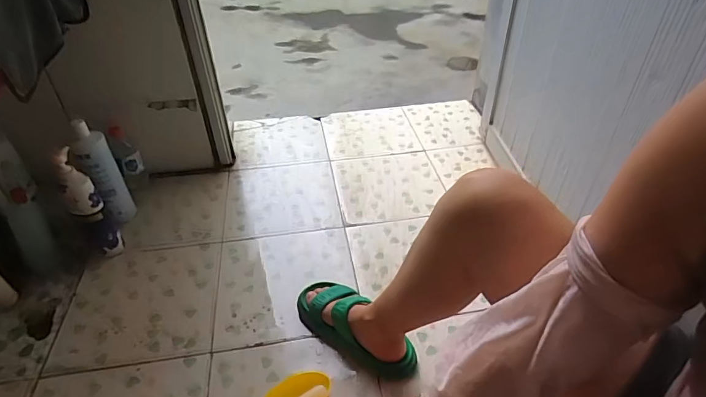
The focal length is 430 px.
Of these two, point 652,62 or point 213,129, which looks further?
point 213,129

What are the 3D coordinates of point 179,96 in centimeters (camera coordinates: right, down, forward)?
(-45.7, -26.9, 114.3)

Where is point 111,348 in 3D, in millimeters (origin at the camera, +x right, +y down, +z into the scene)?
(-463, 288, 824)

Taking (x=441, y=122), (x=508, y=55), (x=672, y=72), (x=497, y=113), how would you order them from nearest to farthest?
(x=672, y=72) < (x=508, y=55) < (x=497, y=113) < (x=441, y=122)

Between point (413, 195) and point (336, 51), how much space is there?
1.58 m

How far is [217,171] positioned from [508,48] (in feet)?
2.85

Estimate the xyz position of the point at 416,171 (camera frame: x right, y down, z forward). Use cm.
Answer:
(18.7, -7.8, 125.5)

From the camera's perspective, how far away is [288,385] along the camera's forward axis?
2.346ft

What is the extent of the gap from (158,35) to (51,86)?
0.895 feet

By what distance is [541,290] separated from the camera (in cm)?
35.0

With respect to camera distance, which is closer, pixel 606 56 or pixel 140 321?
pixel 606 56

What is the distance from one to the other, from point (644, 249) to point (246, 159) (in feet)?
3.83

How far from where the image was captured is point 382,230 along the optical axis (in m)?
1.07

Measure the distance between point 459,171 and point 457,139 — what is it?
0.14 meters

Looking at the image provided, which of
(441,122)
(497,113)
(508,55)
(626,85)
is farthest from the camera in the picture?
(441,122)

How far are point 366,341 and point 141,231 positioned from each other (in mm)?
669

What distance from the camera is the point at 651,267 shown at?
0.27 m

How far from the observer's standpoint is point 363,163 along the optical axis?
129.1 centimetres

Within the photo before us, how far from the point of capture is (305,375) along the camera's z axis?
2.402 ft

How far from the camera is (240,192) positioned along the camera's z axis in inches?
47.07

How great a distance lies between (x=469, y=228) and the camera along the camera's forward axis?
496mm

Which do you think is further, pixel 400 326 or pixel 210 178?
pixel 210 178

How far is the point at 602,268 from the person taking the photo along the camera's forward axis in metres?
0.29
